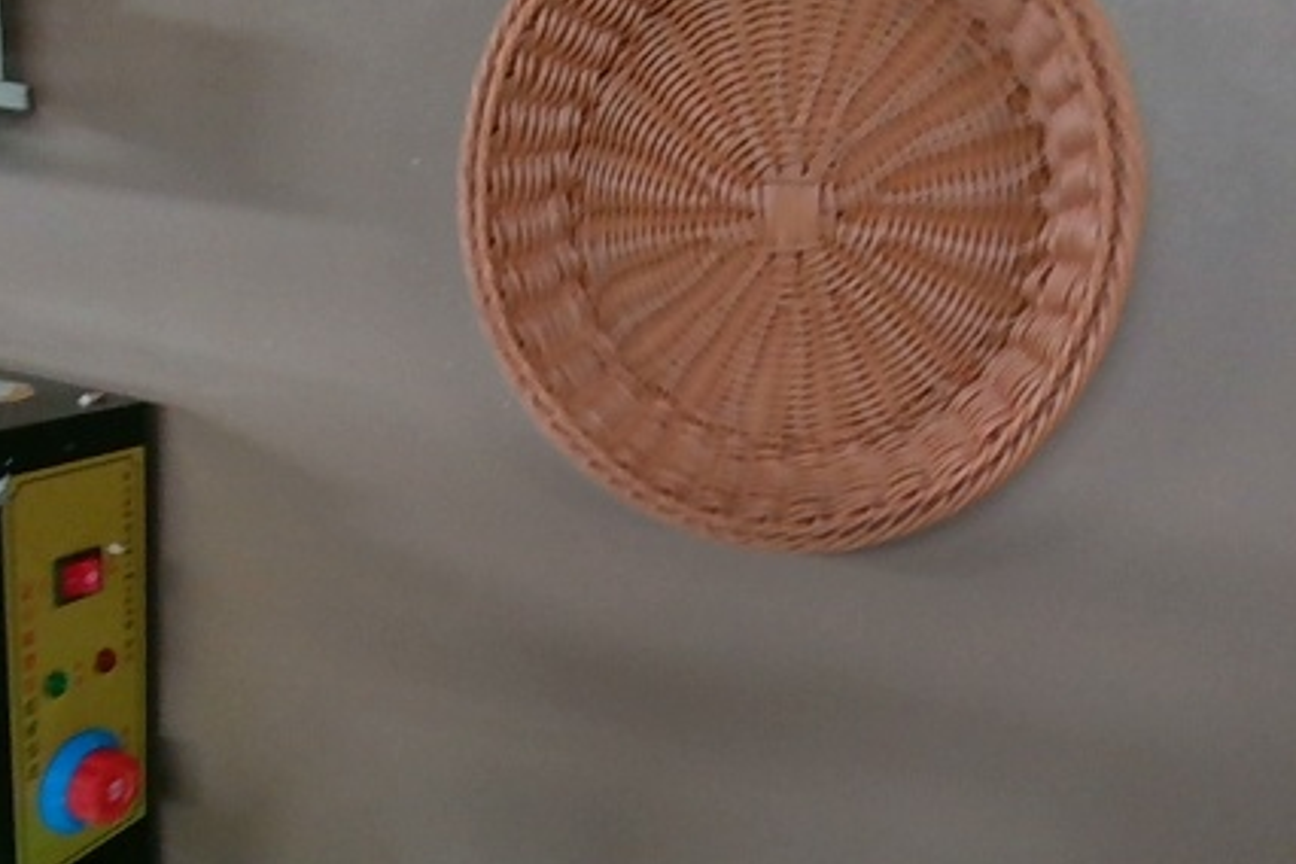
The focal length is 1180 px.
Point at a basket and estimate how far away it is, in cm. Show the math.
Pixel: (801, 165)
Endpoints: (463, 188), (1142, 188)
Span in pixels = 1142 - 463 = 679 px
Real span ≈ 28.8 cm
Distance = focal length * real span / span in pixels = 1180 * 28.8 / 679 = 50.1 cm
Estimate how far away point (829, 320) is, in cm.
54.5
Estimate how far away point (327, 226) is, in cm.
59.4
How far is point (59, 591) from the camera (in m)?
0.61
